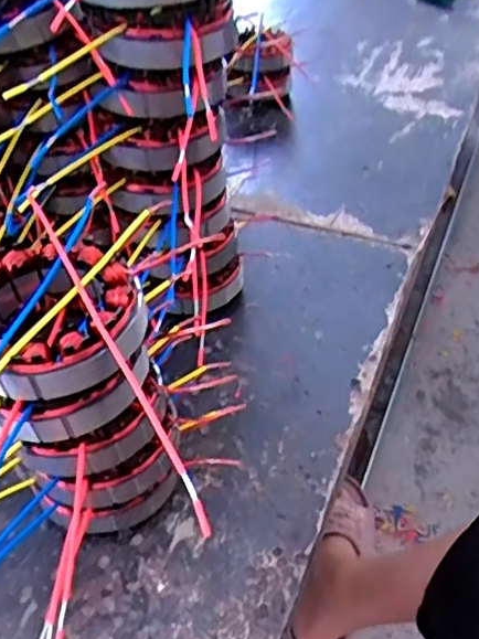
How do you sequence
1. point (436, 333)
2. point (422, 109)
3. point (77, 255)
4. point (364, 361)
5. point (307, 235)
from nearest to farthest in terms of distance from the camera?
point (77, 255)
point (364, 361)
point (307, 235)
point (422, 109)
point (436, 333)

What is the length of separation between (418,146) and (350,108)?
12.5 centimetres

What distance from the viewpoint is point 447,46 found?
96.6 centimetres

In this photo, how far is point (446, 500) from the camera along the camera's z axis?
39.99 inches

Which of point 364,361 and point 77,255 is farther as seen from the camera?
point 364,361

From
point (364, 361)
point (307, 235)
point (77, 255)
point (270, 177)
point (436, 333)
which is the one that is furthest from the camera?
point (436, 333)

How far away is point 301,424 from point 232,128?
1.533ft

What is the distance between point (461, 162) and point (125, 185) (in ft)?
4.059

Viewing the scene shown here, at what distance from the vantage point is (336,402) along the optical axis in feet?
1.539

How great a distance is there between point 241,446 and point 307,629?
0.341m

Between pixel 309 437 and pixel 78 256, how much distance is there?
0.661 ft

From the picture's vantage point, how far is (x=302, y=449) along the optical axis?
43.9 cm

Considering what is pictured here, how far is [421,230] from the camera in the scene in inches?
24.79

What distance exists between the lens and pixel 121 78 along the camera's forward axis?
0.423m

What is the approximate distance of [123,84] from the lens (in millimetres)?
424

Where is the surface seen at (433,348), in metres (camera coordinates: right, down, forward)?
(0.369, 0.055, 1.237)

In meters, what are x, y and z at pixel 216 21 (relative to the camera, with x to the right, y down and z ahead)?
(-0.013, -0.176, 0.415)

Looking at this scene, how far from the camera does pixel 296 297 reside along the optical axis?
56.0 centimetres

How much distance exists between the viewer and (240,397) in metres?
0.474

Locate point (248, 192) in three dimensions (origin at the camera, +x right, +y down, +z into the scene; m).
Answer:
(0.011, -0.129, 0.697)

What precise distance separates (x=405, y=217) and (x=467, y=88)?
0.317 meters

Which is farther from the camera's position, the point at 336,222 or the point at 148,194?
the point at 336,222

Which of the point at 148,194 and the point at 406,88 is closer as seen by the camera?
the point at 148,194
